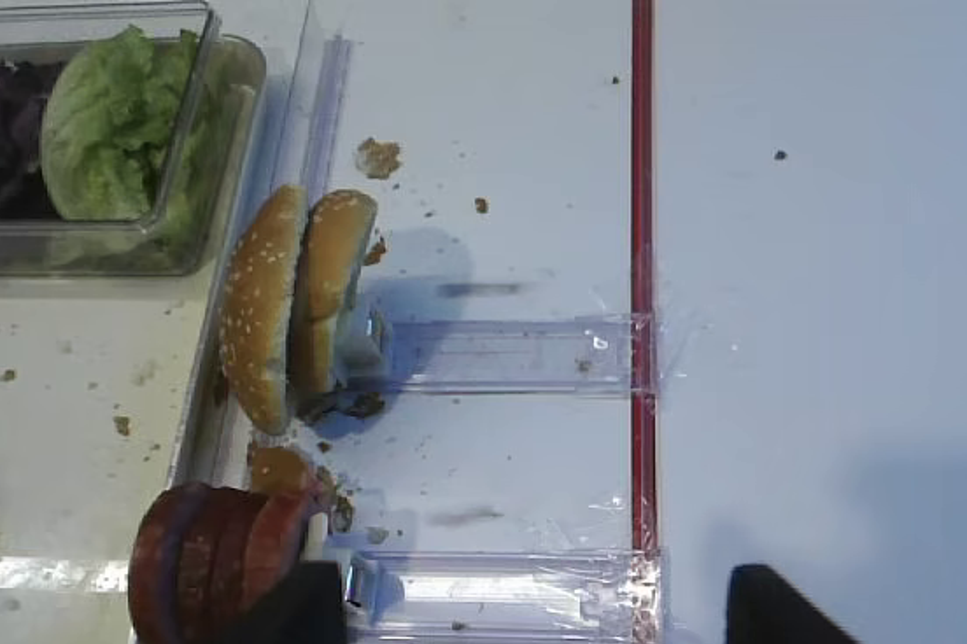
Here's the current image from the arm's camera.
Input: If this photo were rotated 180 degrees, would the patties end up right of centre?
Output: Yes
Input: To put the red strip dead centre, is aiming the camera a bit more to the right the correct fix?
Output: Yes
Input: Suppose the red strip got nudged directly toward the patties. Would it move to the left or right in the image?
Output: Left
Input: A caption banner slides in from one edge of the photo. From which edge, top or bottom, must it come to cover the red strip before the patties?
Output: Top
